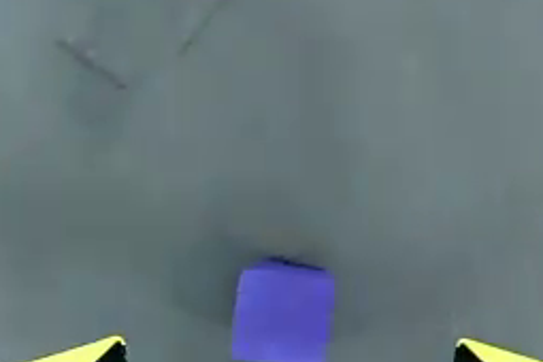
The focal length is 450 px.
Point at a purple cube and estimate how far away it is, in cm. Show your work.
Pixel: (282, 311)
Edges: (235, 306), (333, 323)
Size in pixels = √((333 - 235)² + (323 - 306)²) = 99 px
Physical size ≈ 3.1 cm
Depth = focal length × physical size / size in pixels = 450 × 3.1 / 99 = 14.1 cm
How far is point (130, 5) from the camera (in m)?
0.186
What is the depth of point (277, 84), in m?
0.174
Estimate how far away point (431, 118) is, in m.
0.166
